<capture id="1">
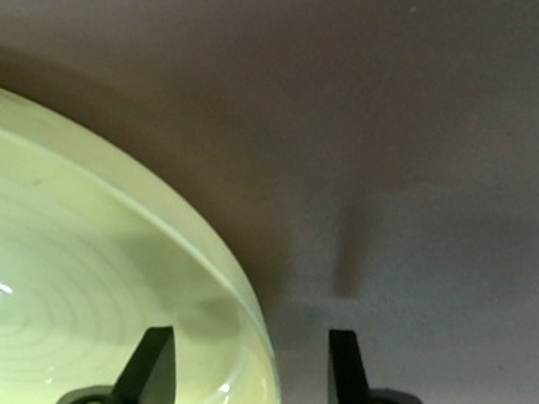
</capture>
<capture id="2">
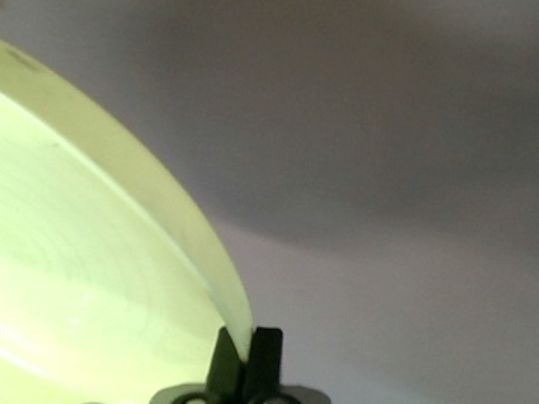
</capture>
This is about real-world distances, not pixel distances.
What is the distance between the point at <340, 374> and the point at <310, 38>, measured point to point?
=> approx. 25.8 cm
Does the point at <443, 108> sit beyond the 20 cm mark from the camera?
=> yes
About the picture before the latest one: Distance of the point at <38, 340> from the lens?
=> approx. 18.3 cm
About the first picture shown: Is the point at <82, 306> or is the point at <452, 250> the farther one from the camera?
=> the point at <82, 306>
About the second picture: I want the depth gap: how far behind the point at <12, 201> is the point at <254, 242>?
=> approx. 21.1 cm
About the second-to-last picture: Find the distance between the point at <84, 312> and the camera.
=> approx. 16.9 cm
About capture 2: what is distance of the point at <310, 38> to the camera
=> approx. 27.4 cm
